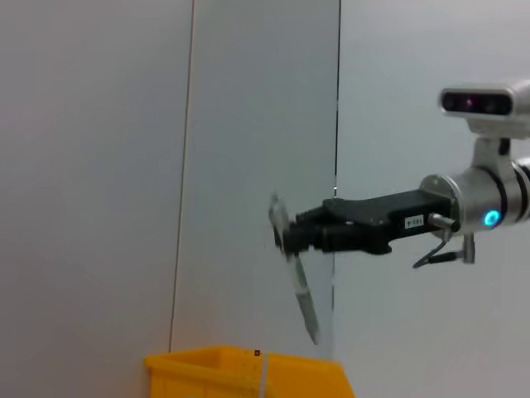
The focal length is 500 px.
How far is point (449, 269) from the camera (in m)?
0.84
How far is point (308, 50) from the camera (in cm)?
91.8
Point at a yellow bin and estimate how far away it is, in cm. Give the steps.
Position in the image: (216, 372)
Edge pixels: (151, 372), (343, 372)
Size in the image = 343 - 151 = 192 px
Actual size ≈ 21.9 cm
Distance = focal length · actual size / size in the image = 500 · 21.9 / 192 = 57.0 cm
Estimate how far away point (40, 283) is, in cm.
48.8
